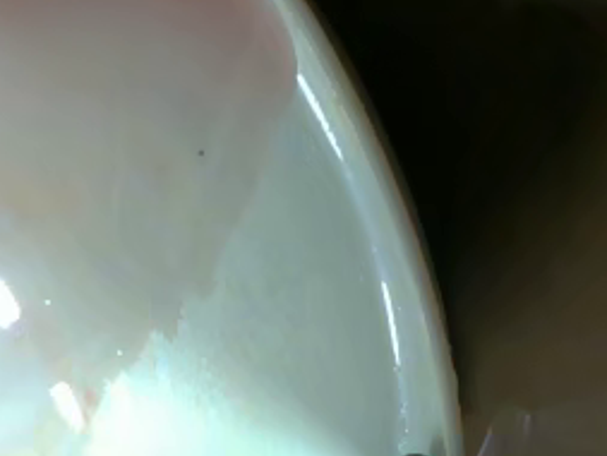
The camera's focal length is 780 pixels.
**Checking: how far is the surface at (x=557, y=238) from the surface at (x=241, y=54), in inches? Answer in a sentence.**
My estimate is 1.7in.

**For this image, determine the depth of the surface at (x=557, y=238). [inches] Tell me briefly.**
Looks like 3.5in.

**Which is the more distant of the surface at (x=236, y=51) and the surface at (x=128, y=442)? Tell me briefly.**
The surface at (x=128, y=442).

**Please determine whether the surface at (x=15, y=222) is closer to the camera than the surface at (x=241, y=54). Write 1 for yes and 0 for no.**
0

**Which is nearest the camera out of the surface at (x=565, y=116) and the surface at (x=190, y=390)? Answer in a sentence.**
The surface at (x=565, y=116) sits closer.

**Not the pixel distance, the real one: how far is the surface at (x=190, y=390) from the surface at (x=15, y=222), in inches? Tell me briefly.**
Straight line: 1.4in.

